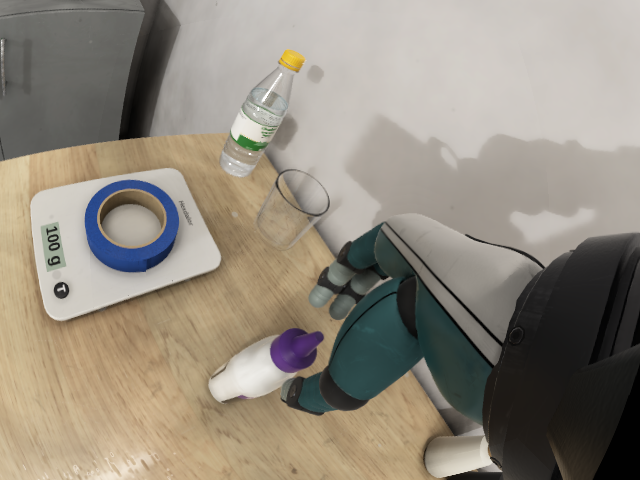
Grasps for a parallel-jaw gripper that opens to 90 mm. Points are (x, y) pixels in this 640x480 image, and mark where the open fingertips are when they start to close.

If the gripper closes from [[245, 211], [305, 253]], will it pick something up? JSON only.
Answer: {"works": false, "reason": "misses"}

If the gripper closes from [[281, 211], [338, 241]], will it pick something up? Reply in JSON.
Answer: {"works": false, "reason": "slips"}

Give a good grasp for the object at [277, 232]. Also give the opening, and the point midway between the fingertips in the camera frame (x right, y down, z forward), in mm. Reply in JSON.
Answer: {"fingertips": [[267, 185], [319, 224]], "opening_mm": 90, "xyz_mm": [-36, -48, 399]}

